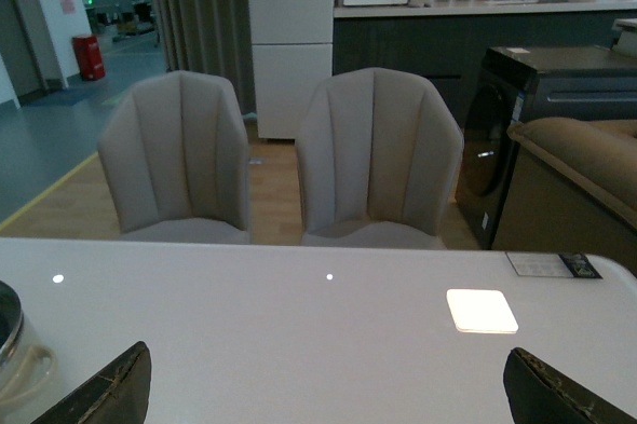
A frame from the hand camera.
Question: From the point of view of a person staring straight into this camera, is the pot at (0, 372) toward their right or left?
(A) right
(B) left
Answer: A

Question: With 12 o'clock as straight ahead, which is closer to the direction of the pot at (0, 372) for a viewer at the camera looking where it looks: 3 o'clock or 9 o'clock?
(A) 9 o'clock
(B) 3 o'clock
Answer: A

